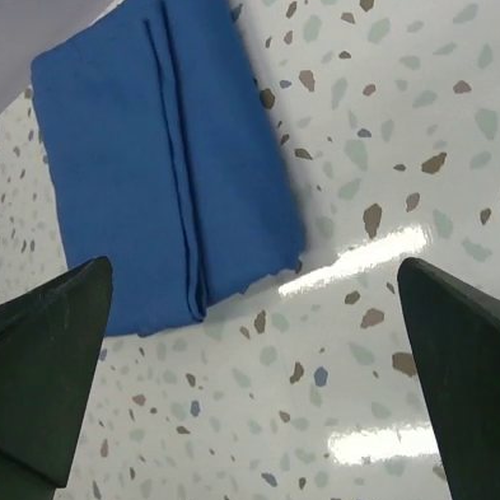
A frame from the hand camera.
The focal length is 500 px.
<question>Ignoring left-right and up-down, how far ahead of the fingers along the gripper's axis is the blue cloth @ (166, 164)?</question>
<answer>~8.5 inches.</answer>
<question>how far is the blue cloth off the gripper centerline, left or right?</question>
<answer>Left by 3.0 inches.</answer>
